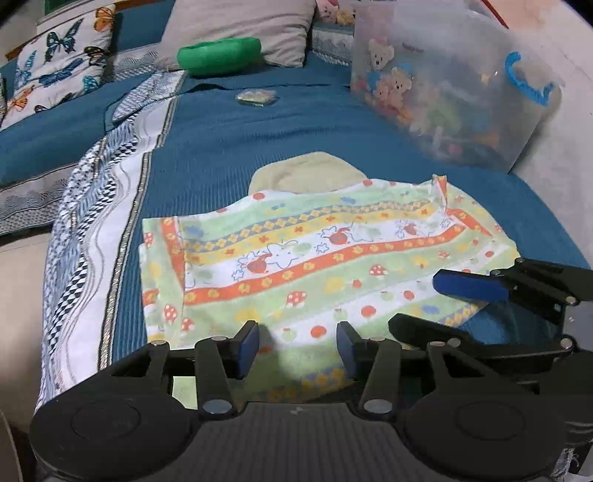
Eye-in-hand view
| pixel (335,343) camera range | 162 mm |
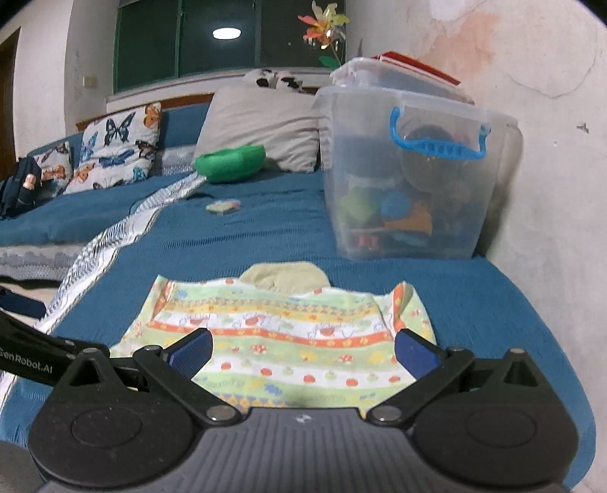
| pixel (64,217) camera range | 806 mm |
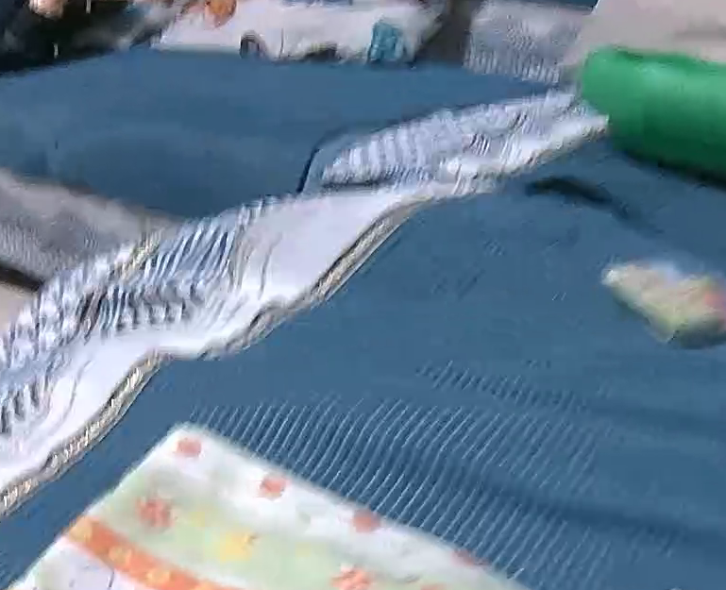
| pixel (54,451) camera range | 260 mm |
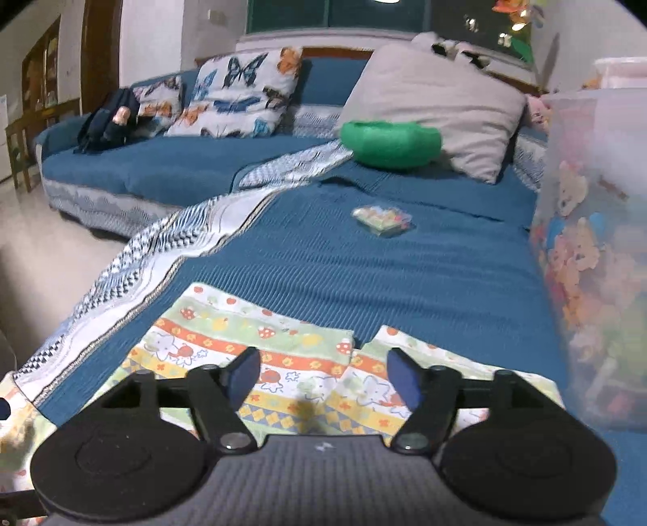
| pixel (189,201) camera range | 709 mm |
